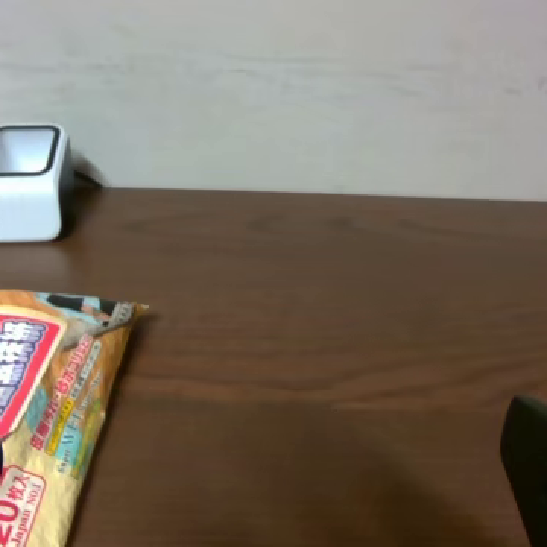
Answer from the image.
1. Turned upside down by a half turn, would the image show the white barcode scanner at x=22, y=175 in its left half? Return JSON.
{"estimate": "no"}
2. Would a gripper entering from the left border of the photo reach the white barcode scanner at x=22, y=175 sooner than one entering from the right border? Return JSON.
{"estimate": "yes"}
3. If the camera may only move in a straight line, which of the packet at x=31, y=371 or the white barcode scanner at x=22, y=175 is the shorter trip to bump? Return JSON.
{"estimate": "the packet"}
